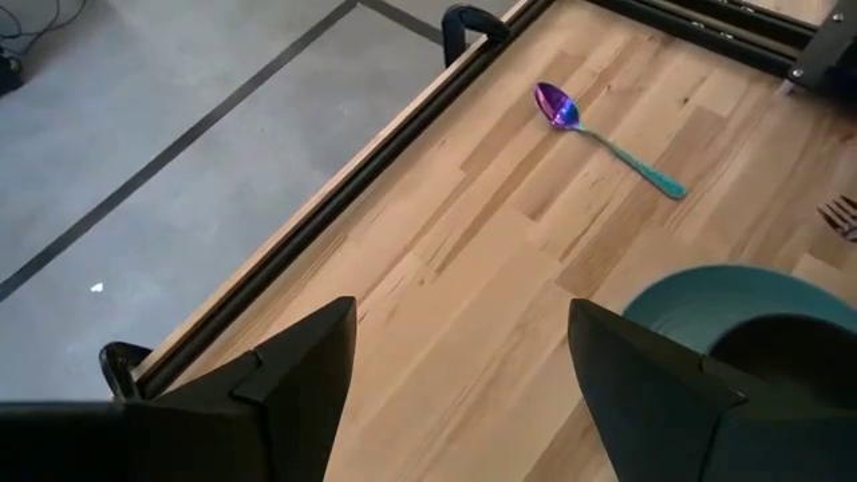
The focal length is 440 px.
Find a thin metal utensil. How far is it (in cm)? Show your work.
Position in the image: (555, 102)
Edge pixels: (535, 90), (671, 197)
Size in the image = √((671 - 535)² + (197 - 90)²) = 173 px
True size ≈ 19.7 cm
Distance = focal length · true size / size in the image = 440 · 19.7 / 173 = 50.1 cm
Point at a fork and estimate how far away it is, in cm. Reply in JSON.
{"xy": [837, 212], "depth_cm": 43.2}
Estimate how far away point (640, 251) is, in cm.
43.8
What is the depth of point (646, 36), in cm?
56.1
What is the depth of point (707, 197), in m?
0.456
